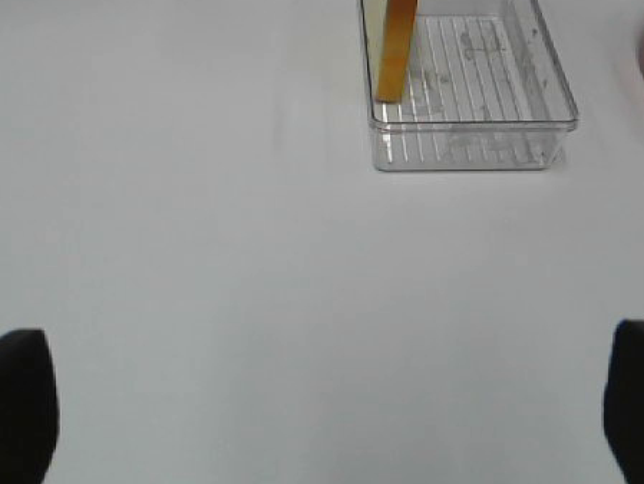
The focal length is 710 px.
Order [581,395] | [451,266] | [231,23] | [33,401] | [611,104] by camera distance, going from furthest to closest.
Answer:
[231,23] > [611,104] > [451,266] > [581,395] > [33,401]

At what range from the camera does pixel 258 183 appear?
18.51 inches

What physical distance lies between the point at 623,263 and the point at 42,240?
0.356 meters

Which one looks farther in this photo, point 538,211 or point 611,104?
point 611,104

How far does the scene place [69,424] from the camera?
37.2cm

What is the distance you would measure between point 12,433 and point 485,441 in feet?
0.980

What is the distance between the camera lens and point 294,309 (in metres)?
0.412

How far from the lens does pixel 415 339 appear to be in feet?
1.317

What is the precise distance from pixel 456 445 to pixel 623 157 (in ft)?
0.805

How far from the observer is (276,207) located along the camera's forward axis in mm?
458

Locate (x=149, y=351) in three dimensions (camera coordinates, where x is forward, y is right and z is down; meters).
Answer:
(0.396, -0.094, 0.059)

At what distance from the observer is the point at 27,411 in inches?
4.42

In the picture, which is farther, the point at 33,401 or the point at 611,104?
the point at 611,104

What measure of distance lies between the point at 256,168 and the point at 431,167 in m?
0.119

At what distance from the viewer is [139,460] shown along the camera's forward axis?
36.2cm

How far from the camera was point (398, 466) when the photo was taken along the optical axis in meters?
0.360

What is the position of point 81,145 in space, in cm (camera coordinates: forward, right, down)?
(48.9, -16.6, -6.7)

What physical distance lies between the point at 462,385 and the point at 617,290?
0.380 ft

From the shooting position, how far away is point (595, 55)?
0.553m

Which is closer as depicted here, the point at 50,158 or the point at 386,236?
the point at 386,236

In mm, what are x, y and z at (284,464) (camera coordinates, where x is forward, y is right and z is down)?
(360, -18, 109)

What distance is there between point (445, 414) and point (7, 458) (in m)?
0.296

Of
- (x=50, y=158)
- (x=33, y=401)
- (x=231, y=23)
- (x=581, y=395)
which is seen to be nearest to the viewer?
(x=33, y=401)
